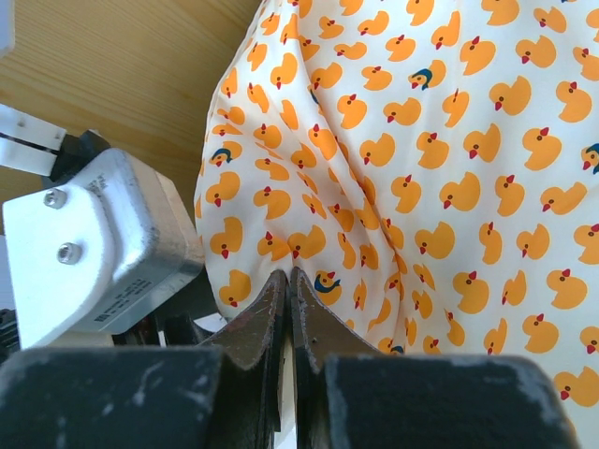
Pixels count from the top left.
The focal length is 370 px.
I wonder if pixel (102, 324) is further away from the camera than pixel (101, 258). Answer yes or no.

yes

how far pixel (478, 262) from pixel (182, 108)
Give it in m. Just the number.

0.205

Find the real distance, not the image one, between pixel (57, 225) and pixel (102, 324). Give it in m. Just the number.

0.037

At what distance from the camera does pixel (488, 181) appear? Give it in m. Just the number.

0.143

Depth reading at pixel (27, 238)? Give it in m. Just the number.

0.104

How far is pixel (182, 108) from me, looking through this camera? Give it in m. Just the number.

0.247

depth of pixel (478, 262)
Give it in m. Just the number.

0.146

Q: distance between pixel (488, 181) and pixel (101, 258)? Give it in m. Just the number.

0.137

